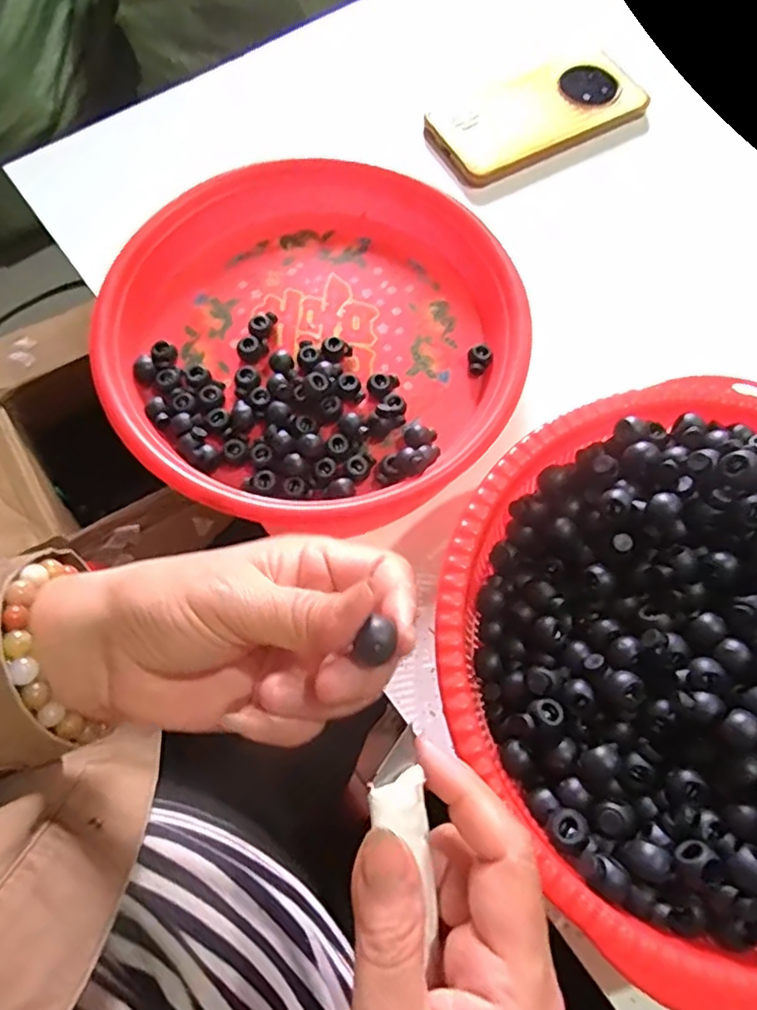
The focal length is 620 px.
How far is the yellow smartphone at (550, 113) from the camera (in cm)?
46.4
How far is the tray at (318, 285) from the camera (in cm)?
38.6
